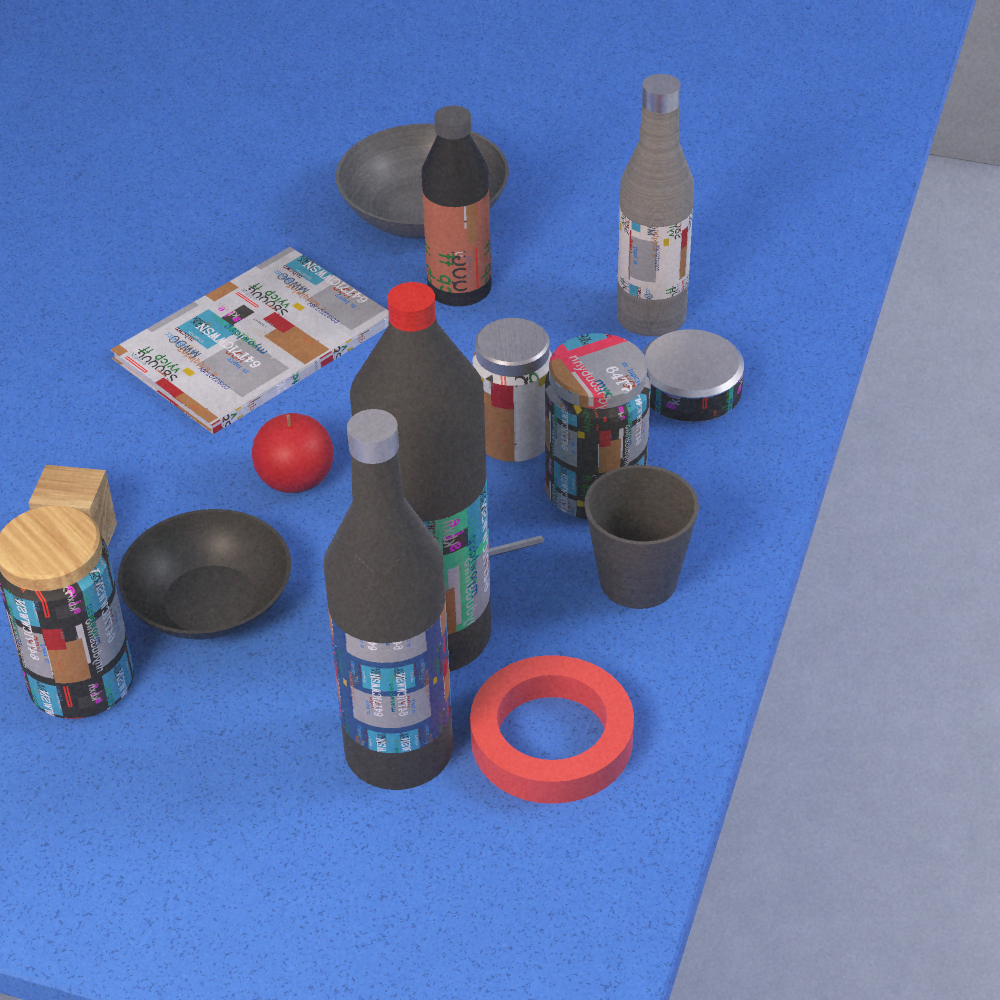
**Question:** What's the camera depth reading for the bowl seen at 204,573? Roughly is fine. Write numbers in words.
**Answer:** one hundred fifty-four centimetres

**Question:** Any idea how far point 624,485 is from point 85,534? Roughly is fine. Write numbers in words.
**Answer:** forty centimetres

**Question:** Is the cup seen at 640,517 nearer than 81 centimetres to the camera or not? Write 1 for yes and 0 for no.
**Answer:** 0

